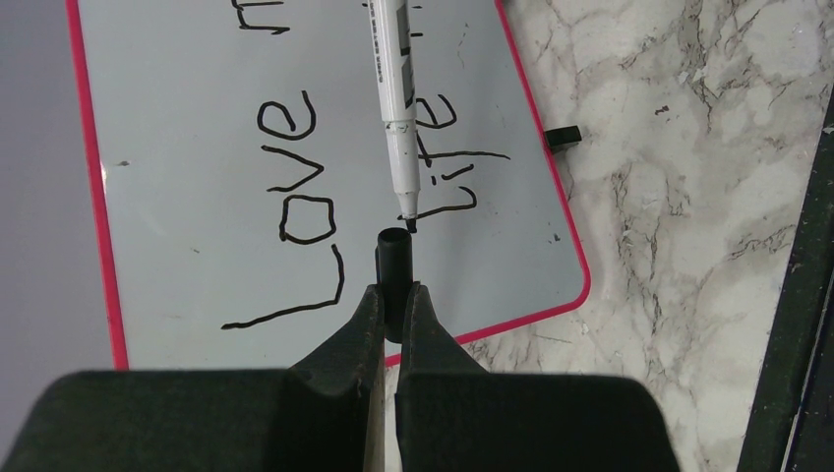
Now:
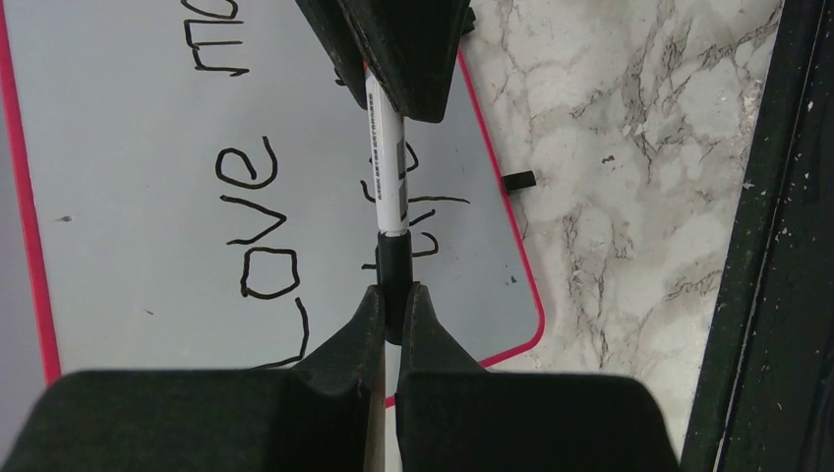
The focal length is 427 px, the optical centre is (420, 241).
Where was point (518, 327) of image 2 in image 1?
[562, 287]
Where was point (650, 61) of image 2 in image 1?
[710, 0]
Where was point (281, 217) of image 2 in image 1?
[319, 167]
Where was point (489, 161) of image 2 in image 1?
[531, 117]
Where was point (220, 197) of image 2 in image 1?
[261, 147]
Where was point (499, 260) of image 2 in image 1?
[541, 217]
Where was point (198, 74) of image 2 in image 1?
[241, 32]
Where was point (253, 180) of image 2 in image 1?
[292, 131]
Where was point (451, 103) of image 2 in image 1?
[490, 58]
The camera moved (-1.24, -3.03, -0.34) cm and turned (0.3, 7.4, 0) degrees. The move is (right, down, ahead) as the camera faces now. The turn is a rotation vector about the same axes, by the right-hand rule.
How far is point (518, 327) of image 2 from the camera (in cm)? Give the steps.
In image 1: (562, 287)
Lens distortion: small
With the camera's turn undone = (562, 287) rotated by (-0.3, -7.4, 0) degrees = (503, 288)
Disparity in y = 288 - 327 = -39 px
Pixels from centre = 288 - 241 = 47 px
Depth = (focal length * move down - pixels from centre * move ahead) / disparity = (427 * (-3.03) - 47 * (-0.34)) / (-39) = (-1293.81 - (-15.98)) / (-39) = -1277.83 / (-39) = 32.8 cm
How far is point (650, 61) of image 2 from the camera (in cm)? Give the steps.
In image 1: (710, 0)
Lens distortion: small
With the camera's turn undone = (710, 0) rotated by (-0.3, -7.4, 0) degrees = (635, 20)
Disparity in y = 20 - 61 = -41 px
Pixels from centre = 20 - 241 = -221 px
Depth = (focal length * move down - pixels from centre * move ahead) / disparity = (427 * (-3.03) - (-221) * (-0.34)) / (-41) = (-1293.81 - 75.14) / (-41) = -1368.95 / (-41) = 33.4 cm
